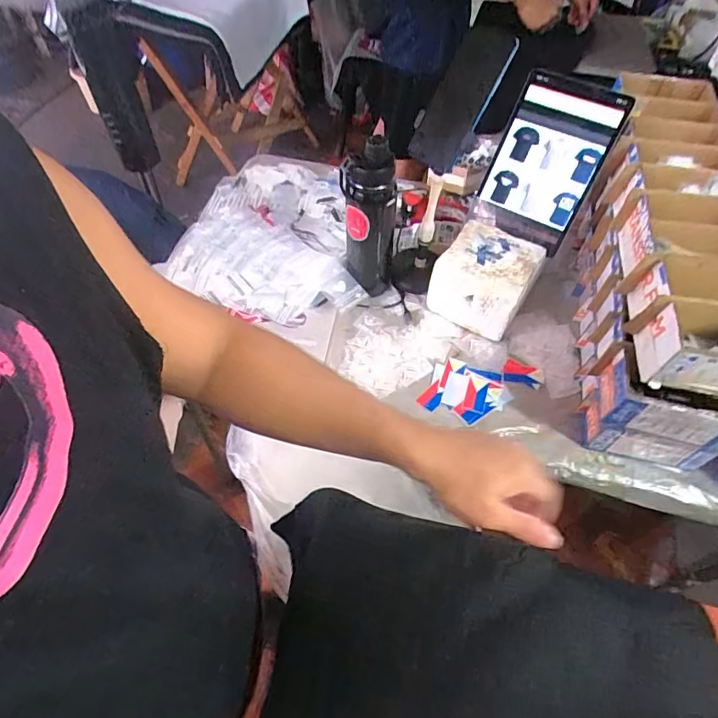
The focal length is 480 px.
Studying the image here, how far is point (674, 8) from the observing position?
6.193 ft

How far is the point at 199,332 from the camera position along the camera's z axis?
0.39m

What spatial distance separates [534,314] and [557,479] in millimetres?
327

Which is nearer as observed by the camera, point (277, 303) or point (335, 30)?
point (277, 303)

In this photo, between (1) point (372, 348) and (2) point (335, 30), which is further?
(2) point (335, 30)

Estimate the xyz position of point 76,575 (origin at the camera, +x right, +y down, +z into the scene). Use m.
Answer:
(-0.130, 0.100, 0.219)

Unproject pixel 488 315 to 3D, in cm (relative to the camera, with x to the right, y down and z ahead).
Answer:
(21.0, -7.1, 77.1)

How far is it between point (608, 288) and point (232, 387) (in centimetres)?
58.2

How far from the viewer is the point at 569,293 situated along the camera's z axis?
0.90 meters

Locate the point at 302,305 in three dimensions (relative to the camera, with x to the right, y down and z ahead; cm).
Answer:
(-9.9, -9.3, 83.3)

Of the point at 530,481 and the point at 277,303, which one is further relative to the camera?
the point at 277,303

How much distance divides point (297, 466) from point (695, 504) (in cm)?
59.7

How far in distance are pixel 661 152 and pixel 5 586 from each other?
0.95 m

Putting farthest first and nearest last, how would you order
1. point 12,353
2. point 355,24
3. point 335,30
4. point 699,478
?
point 335,30, point 355,24, point 699,478, point 12,353

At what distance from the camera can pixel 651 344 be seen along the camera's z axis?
0.57m

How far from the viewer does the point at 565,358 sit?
784 millimetres

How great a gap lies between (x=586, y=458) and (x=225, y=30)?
2129 mm

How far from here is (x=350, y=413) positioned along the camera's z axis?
421 mm

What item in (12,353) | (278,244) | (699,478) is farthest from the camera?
(278,244)

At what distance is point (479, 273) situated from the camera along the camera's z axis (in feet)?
2.45

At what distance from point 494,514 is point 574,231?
79.6 centimetres

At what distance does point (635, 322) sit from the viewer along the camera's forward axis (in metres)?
0.59

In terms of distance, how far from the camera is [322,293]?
2.677 ft
